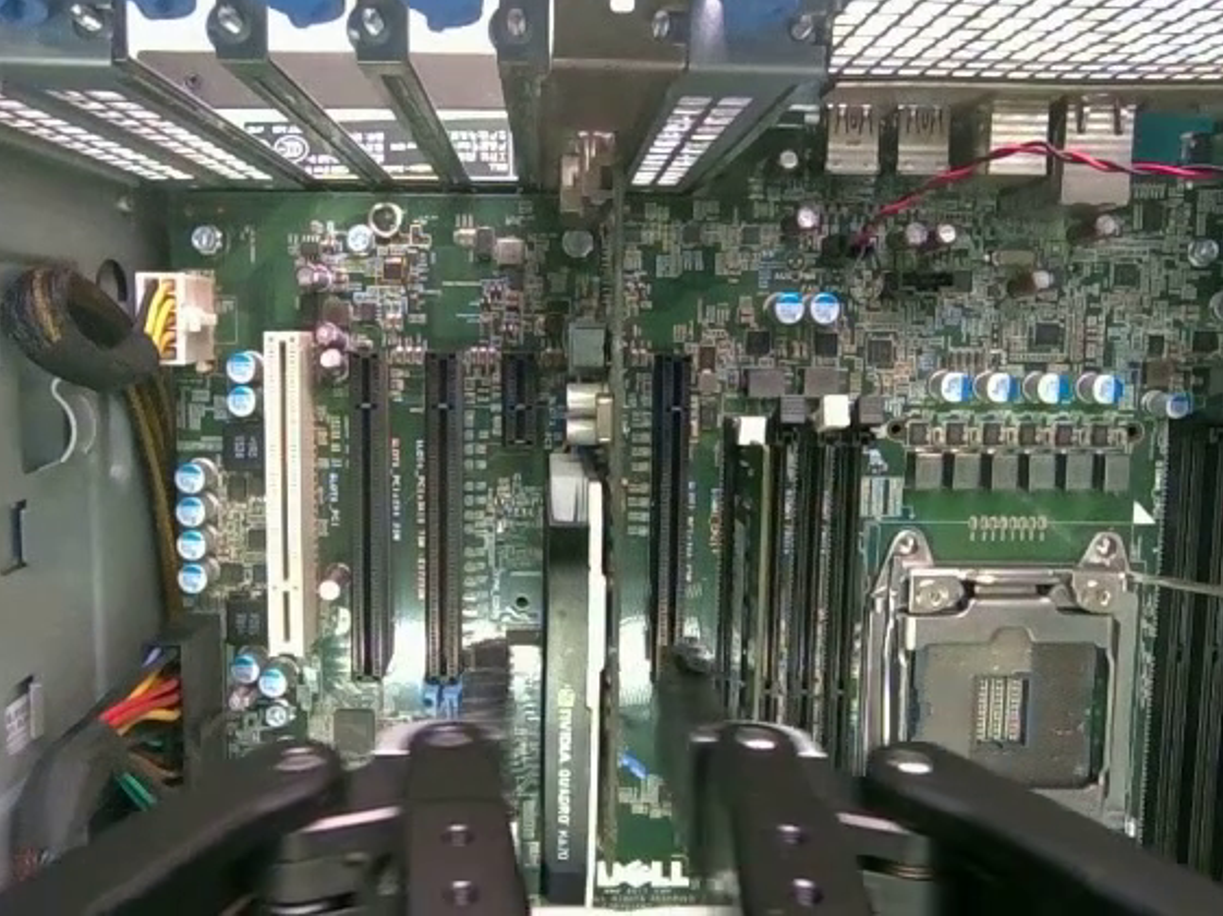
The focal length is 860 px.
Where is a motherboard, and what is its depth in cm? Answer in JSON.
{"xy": [509, 448], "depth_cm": 23.6}
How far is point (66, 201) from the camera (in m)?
0.195
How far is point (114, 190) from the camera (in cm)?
21.6
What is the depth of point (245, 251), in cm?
23.3
